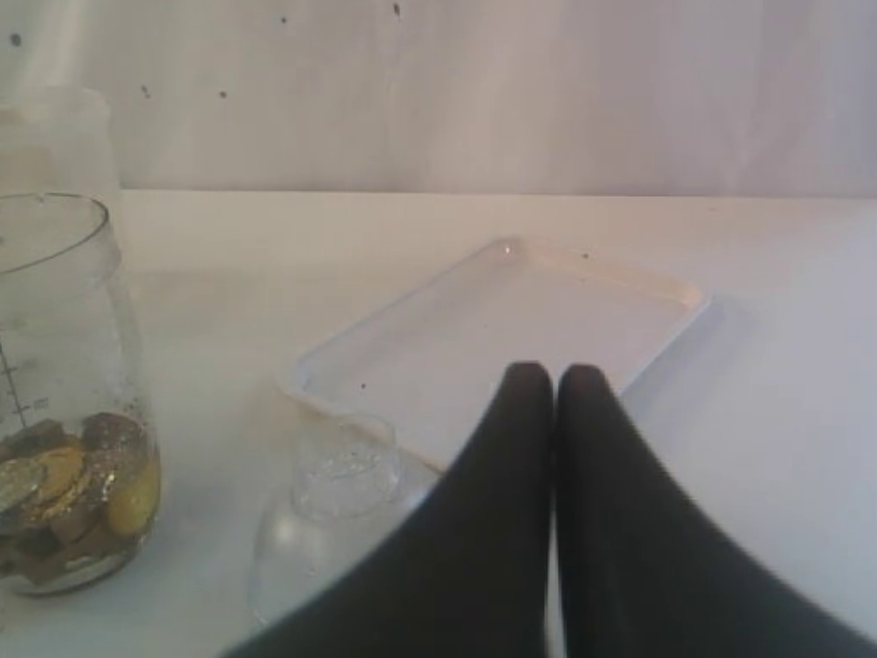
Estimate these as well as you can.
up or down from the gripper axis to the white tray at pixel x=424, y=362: Down
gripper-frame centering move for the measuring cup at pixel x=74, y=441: Left: 7.3 inches, down: 5.0 inches
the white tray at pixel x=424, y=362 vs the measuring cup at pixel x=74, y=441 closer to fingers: The measuring cup
